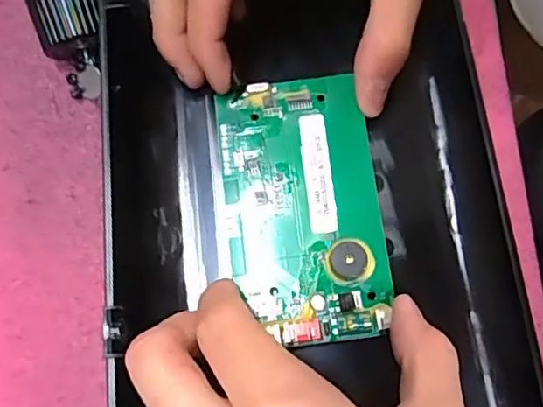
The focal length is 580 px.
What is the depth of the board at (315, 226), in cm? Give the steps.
Opposite edges: (279, 81), (317, 344)
Physical span ≈ 10.3 cm
Span in pixels = √((317 - 279)² + (344 - 81)²) = 266 px
Distance from the camera = focal length · physical span / span in pixels = 580 · 10.3 / 266 = 22.5 cm
